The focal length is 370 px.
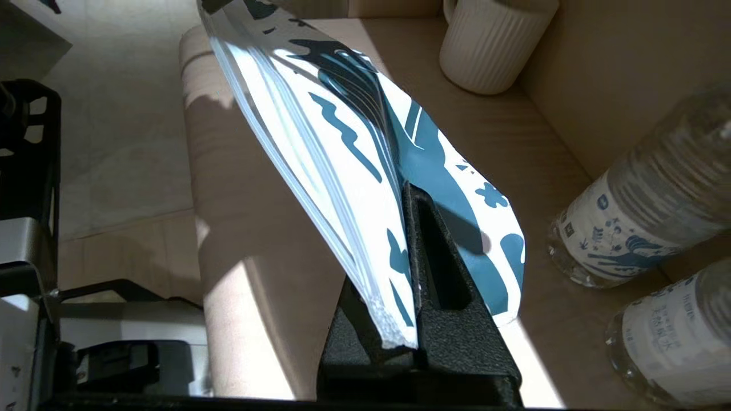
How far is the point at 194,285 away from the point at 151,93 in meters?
0.771

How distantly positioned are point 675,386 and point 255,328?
259 millimetres

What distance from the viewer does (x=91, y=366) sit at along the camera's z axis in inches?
25.90

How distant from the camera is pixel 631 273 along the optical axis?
10.13 inches

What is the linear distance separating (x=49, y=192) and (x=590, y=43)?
585 mm

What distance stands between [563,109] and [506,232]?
325 millimetres

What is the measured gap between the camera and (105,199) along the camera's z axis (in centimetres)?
106.5

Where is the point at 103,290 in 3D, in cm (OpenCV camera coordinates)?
(-53.0, 17.0, 72.9)

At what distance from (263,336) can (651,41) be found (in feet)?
1.179

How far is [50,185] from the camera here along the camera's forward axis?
0.420m

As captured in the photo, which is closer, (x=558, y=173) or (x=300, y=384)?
(x=300, y=384)

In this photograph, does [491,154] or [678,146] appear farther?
[491,154]

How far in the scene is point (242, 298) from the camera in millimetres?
245

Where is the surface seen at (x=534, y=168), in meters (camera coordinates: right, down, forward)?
(0.160, -0.037, 0.357)

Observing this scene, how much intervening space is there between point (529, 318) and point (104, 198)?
1.199 meters

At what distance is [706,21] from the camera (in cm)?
25.2

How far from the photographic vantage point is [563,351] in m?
0.258

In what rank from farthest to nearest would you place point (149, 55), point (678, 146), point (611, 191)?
point (149, 55) > point (611, 191) > point (678, 146)

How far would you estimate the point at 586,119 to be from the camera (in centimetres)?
35.3

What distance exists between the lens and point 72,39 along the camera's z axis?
1412mm

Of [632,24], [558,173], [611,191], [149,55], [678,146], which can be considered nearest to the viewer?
[678,146]

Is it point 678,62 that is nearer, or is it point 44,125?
point 678,62

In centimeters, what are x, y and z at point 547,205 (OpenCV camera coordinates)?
(16.2, 0.0, 33.3)
